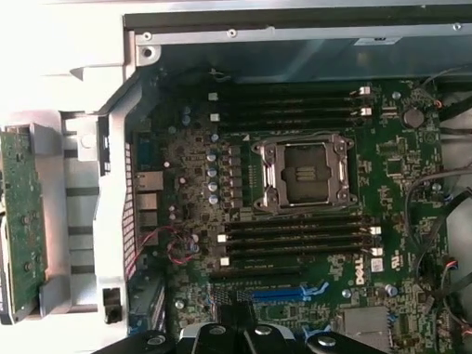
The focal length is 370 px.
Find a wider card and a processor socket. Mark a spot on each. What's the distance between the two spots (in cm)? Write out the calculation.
Wider card: pixel (22, 213), depth ~ 31.5 cm
Processor socket: pixel (304, 174), depth ~ 36.1 cm
Gap across the image ~ 25.7 cm
Depth gap = 36.1 - 31.5 = 4.6 cm
Distance = sqrt(gap across the image**2 + depth gap**2) = sqrt(25.7**2 + 4.6**2) = 26.1 cm
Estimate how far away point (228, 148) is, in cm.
36.1
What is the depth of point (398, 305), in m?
0.361
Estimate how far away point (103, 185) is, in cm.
22.4
